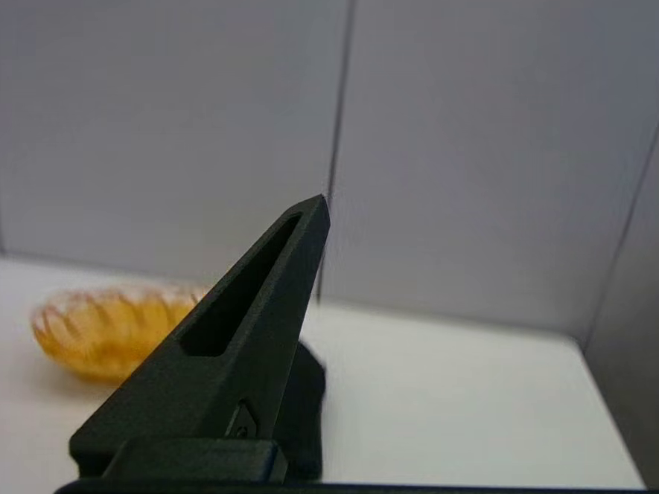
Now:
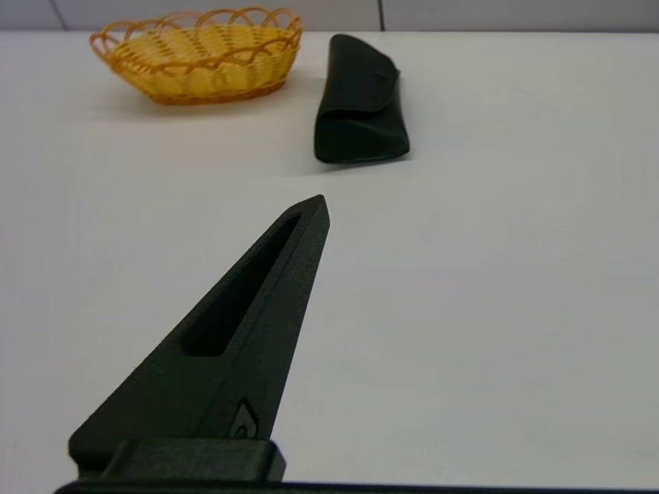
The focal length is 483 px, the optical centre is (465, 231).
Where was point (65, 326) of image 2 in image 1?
out of view
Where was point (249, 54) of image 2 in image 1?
hidden
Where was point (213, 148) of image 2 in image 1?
hidden
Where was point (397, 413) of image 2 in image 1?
out of view
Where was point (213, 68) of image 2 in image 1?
hidden
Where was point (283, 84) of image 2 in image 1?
hidden
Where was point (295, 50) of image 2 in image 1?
hidden
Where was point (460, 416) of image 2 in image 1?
out of view
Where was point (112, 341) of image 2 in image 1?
out of view
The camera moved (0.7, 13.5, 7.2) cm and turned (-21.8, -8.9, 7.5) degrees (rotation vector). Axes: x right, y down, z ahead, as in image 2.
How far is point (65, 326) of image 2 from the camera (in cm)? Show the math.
Same point in image 1: out of view, so can't triangulate
Estimated depth ~ 22.2 cm
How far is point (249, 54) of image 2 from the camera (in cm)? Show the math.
Same point in image 1: hidden, so can't triangulate
Estimated depth ~ 40.9 cm
